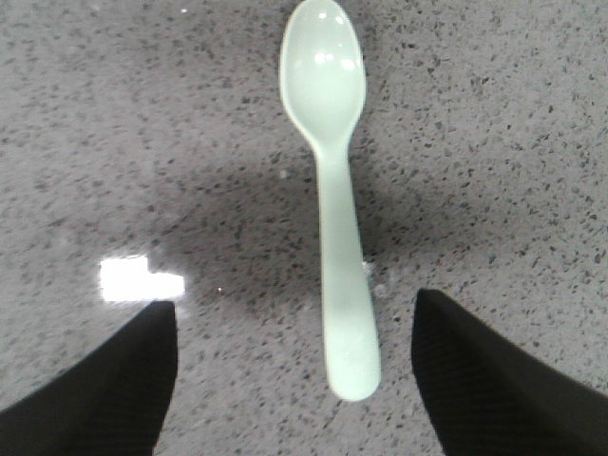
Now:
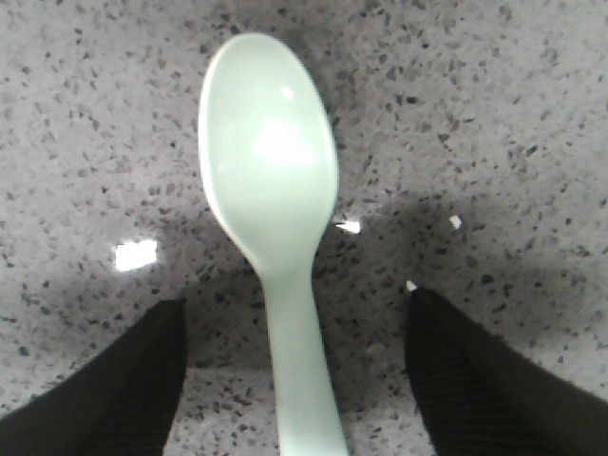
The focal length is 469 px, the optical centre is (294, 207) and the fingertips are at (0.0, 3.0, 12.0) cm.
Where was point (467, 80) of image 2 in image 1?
[445, 34]
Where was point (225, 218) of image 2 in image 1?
[293, 112]
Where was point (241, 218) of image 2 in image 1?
[304, 112]
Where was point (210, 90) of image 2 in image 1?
[291, 28]
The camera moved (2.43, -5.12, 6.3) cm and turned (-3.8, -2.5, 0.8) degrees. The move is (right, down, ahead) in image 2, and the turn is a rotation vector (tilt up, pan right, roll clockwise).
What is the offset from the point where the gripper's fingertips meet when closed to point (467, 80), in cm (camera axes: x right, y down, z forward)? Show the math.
Same point in image 1: (445, 34)
Lens distortion: small
Without the rotation = (445, 34) rotated by (3.8, 2.5, -0.8) degrees = (470, -8)
Parallax in y = -8 - 80 = -88 px
Pixels from centre = -8 - 207 = -215 px
Depth = (focal length * move down - pixels from centre * move ahead) / parallax = (469 * (-5.12) - (-215) * 6.3) / (-88) = (-2401.28 - (-1354.5)) / (-88) = -1046.78 / (-88) = 11.9 cm
Right of the camera = (x - centre x) * depth / focal length = (467 - 294) * 11.9 / 469 = 4.4 cm
Down from the camera = (y - centre y) * depth / focal length = (80 - 207) * 11.9 / 469 = -3.2 cm
From the fingertips = (right, down, depth) - fingertips = (4.4, -3.2, 11.9) - (0.0, 3.0, 12.0) = (4.4, -6.2, -0.1) cm
Would the fingertips close on that exact spot? no
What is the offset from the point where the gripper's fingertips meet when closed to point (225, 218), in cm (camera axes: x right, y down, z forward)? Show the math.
Same point in image 1: (293, 112)
Lens distortion: small
Without the rotation = (293, 112) rotated by (3.8, 2.5, -0.8) degrees = (312, 79)
Parallax in y = 79 - 218 = -139 px
Pixels from centre = 79 - 207 = -128 px
Depth = (focal length * move down - pixels from centre * move ahead) / parallax = (469 * (-5.12) - (-128) * 6.3) / (-139) = (-2401.28 - (-806.4)) / (-139) = -1594.88 / (-139) = 11.5 cm
Right of the camera = (x - centre x) * depth / focal length = (225 - 294) * 11.5 / 469 = -1.7 cm
Down from the camera = (y - centre y) * depth / focal length = (218 - 207) * 11.5 / 469 = 0.3 cm
From the fingertips = (right, down, depth) - fingertips = (-1.7, 0.3, 11.5) - (0.0, 3.0, 12.0) = (-1.7, -2.7, -0.5) cm
Would the fingertips close on that exact spot? no
